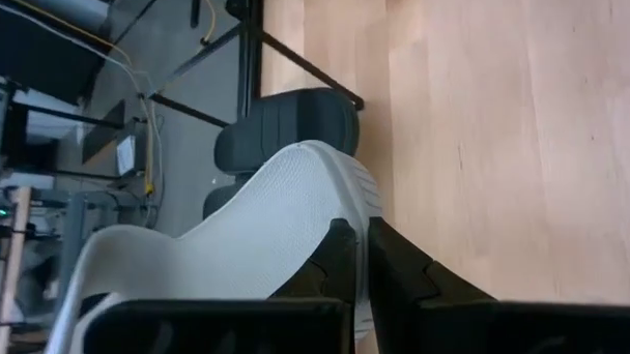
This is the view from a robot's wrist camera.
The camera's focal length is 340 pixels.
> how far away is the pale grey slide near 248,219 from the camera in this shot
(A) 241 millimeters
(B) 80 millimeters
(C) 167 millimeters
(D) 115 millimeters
C
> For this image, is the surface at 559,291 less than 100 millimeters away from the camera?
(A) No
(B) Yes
A
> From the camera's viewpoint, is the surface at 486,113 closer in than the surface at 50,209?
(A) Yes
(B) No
A
